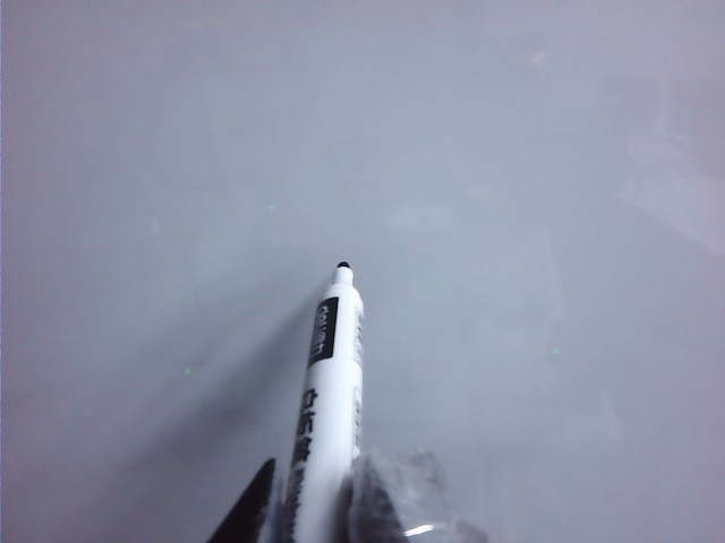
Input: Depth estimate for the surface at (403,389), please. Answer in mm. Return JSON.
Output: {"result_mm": 225}
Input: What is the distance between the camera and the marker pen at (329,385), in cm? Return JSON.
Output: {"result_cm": 12.2}
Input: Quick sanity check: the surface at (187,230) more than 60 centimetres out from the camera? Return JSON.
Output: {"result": false}
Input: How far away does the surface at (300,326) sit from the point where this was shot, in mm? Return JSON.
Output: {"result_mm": 231}
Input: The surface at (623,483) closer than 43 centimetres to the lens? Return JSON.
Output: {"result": true}
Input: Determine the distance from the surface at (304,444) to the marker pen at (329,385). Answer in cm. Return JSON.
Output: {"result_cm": 1.6}
